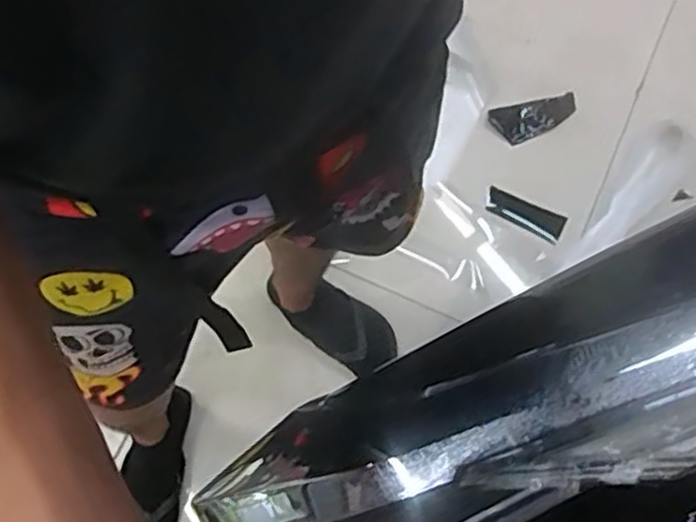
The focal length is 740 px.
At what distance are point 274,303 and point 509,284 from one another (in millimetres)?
444

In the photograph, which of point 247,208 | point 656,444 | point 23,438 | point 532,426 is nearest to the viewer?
point 23,438

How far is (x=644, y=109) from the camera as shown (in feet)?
4.874

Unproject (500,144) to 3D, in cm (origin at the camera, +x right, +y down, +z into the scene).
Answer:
(30.5, -23.4, 147.0)

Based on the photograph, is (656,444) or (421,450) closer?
(656,444)

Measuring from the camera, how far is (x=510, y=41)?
1510mm

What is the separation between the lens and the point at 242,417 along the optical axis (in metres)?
1.321

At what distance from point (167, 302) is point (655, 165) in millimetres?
1127

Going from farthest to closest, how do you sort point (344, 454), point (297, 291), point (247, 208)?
point (297, 291) → point (247, 208) → point (344, 454)

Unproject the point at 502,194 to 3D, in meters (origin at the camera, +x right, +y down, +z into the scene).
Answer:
(0.304, -0.131, 1.451)

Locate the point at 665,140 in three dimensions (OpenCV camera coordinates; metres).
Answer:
(0.633, -0.241, 1.453)

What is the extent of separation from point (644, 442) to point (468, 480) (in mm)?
89

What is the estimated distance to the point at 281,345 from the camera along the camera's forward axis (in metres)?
1.346

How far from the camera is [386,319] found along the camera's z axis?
1346 mm

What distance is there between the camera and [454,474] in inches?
15.08

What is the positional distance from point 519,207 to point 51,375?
1.245 m

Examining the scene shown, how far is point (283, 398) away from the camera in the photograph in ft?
4.382

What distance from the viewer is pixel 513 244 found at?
1423 millimetres

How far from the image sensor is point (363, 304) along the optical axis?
1345 mm

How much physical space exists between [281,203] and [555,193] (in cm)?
103.3

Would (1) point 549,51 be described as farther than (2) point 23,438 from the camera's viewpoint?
Yes

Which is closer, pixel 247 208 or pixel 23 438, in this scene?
pixel 23 438

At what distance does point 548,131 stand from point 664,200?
26.1cm
